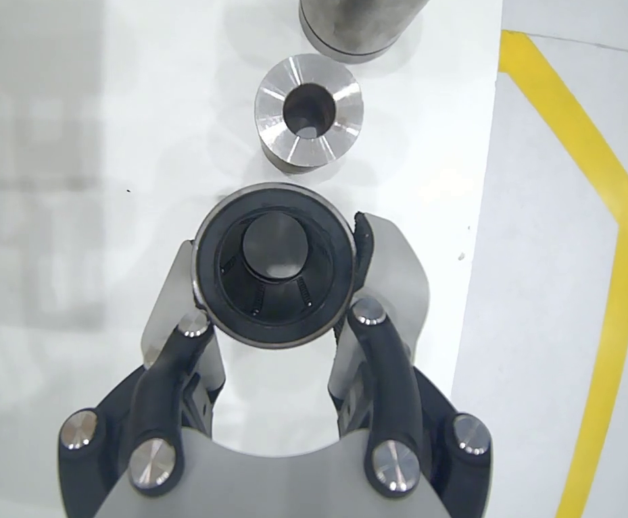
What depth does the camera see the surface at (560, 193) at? Approximately 77.7cm
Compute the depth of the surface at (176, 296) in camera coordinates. Approximately 9.8cm
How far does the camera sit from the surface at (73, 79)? Approximately 13.7cm
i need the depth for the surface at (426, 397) Approximately 8.3cm
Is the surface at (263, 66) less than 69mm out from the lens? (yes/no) No
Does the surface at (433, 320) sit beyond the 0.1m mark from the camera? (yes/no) Yes
